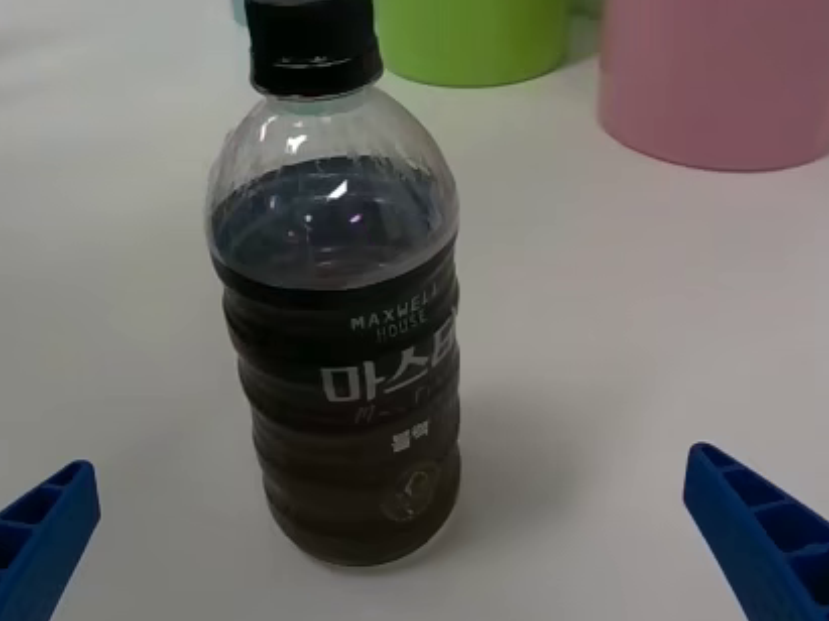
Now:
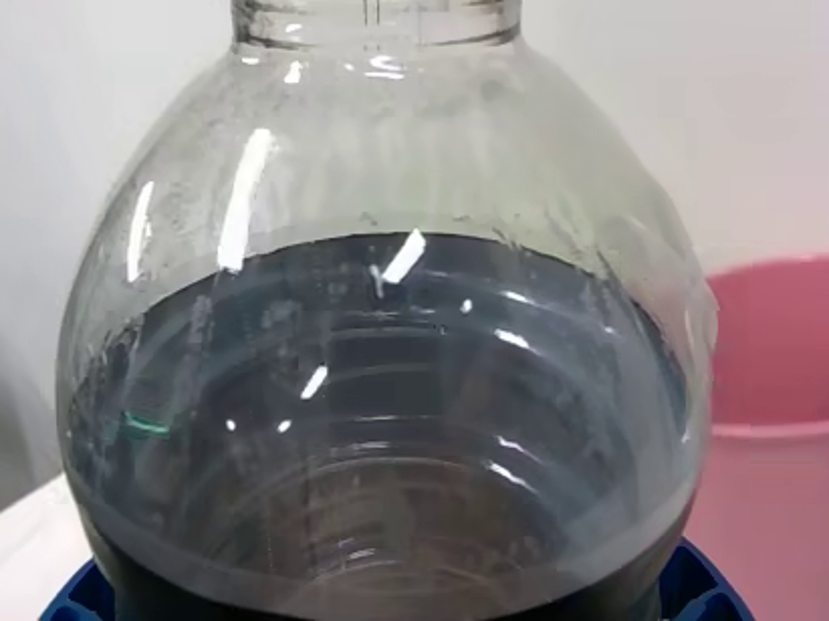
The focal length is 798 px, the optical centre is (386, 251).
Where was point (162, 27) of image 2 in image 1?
out of view
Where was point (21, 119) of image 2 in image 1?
out of view
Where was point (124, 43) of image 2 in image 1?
out of view
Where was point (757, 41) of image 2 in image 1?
out of view
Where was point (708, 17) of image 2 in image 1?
out of view
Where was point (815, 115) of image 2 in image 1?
out of view
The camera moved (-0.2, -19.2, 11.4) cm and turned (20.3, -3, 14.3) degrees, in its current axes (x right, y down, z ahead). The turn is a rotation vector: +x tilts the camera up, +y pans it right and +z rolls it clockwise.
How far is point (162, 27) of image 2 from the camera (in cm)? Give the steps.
Match in image 1: out of view, so can't triangulate
Depth ≈ 76.2 cm
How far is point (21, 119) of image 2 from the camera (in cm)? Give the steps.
Match in image 1: out of view, so can't triangulate
Depth ≈ 104.9 cm
